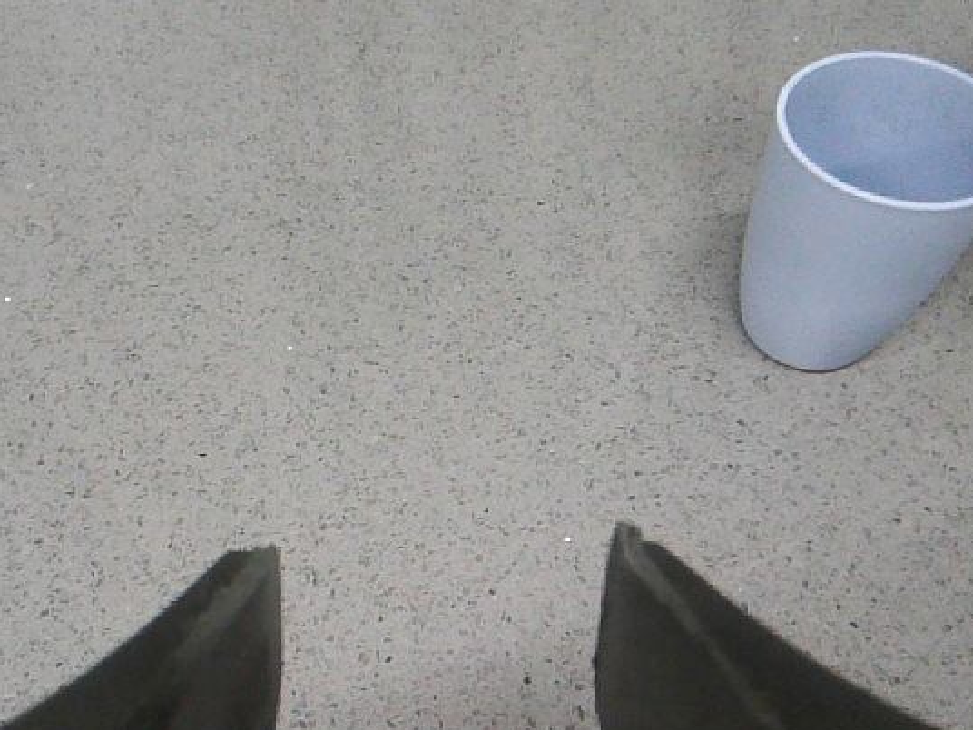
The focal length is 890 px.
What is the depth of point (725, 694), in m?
0.083
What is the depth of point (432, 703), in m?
0.300
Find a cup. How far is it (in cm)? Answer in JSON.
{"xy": [888, 164], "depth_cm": 34.0}
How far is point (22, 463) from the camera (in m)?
0.361
